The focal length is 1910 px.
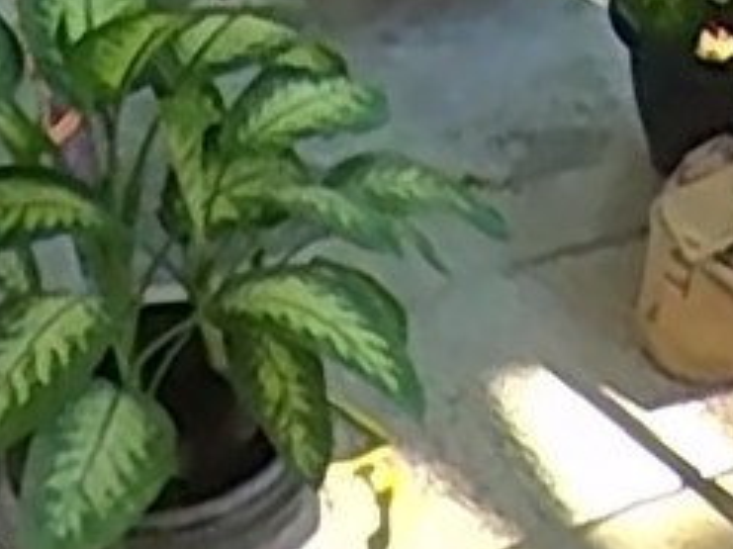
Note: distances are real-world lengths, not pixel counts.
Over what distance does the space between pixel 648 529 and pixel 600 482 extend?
9.4 cm

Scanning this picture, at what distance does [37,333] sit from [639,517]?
78.5 centimetres

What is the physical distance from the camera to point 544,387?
7.560ft

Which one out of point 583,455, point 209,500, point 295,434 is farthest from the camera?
point 583,455

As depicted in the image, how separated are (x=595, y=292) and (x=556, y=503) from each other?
39.1 centimetres

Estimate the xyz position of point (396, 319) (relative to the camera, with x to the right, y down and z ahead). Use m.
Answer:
(0.028, 0.041, 1.769)

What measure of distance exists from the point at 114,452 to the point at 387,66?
145.2 cm

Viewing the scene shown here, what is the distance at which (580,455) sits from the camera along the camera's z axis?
7.261 feet

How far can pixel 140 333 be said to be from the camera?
1920 mm

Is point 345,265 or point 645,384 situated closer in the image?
point 345,265

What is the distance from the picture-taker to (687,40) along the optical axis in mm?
2392

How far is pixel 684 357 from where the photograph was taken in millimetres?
2331

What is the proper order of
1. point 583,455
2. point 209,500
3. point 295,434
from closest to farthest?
point 295,434 → point 209,500 → point 583,455

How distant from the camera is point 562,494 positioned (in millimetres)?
2169

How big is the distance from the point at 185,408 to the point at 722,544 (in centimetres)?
63.3

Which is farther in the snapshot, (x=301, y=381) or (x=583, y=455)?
(x=583, y=455)

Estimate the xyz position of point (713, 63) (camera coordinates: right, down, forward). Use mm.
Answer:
(442, -269, 2411)

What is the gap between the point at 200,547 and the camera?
1.899 meters

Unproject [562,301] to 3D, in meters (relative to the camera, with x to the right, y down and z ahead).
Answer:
(0.251, 0.034, 2.444)

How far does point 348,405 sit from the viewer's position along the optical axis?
7.278ft

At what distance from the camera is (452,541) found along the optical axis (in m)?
2.131

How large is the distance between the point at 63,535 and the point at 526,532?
701 mm

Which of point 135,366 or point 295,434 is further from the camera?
point 135,366
